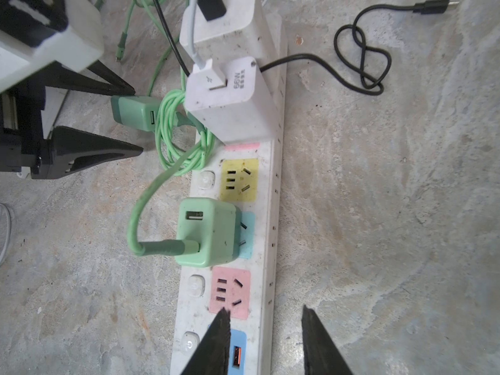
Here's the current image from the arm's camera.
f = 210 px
1. How far would my fingertips travel in a straight line to get to the power strip? (in millimeters) Number only.
95
